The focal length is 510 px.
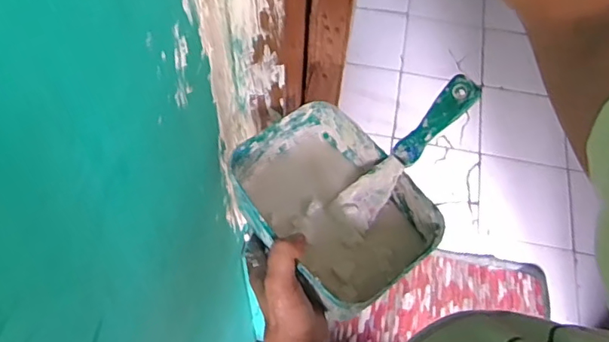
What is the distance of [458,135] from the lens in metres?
1.84

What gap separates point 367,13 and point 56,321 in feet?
6.22

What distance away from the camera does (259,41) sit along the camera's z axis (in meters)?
0.47

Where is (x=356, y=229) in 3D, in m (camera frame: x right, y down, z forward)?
(0.053, 0.059, 0.517)

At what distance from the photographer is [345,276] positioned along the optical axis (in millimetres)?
492

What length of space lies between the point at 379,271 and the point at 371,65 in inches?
64.13

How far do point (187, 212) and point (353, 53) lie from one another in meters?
1.71

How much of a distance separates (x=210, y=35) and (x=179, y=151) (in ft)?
0.33

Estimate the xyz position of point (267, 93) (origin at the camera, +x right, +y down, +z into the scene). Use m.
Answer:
(-0.040, -0.082, 0.543)

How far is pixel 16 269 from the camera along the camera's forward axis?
0.681ft

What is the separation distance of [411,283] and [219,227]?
110.1cm

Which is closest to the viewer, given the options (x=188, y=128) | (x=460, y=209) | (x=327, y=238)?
(x=188, y=128)

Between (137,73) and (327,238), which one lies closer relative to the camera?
(137,73)

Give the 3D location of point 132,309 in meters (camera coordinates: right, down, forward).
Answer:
(-0.122, 0.099, 0.361)

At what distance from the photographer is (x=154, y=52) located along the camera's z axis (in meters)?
0.32

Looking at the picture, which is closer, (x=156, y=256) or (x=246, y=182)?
(x=156, y=256)

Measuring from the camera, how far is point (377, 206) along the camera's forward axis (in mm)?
511

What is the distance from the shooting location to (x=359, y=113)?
1.93 metres

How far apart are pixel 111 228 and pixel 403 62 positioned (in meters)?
1.85

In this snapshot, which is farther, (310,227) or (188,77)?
(310,227)

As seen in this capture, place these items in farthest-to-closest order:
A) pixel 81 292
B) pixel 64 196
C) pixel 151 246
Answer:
pixel 151 246
pixel 81 292
pixel 64 196

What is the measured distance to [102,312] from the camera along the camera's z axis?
311 millimetres

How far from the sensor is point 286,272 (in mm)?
430
